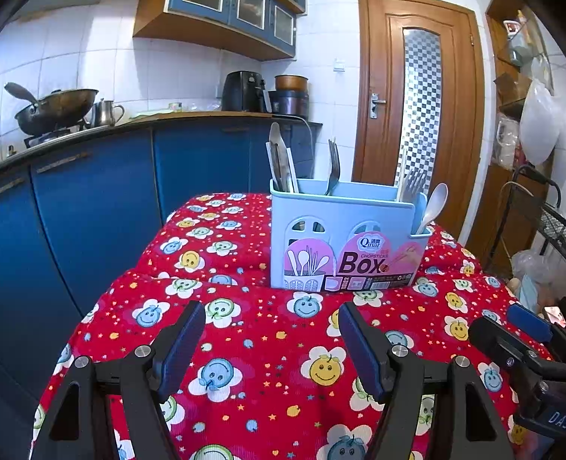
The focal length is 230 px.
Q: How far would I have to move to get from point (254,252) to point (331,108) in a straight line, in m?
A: 1.48 m
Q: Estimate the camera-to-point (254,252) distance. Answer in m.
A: 0.31 m
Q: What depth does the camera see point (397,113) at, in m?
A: 1.23 m
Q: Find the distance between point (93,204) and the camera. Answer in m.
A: 0.46 m
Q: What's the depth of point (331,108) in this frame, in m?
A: 1.44 m
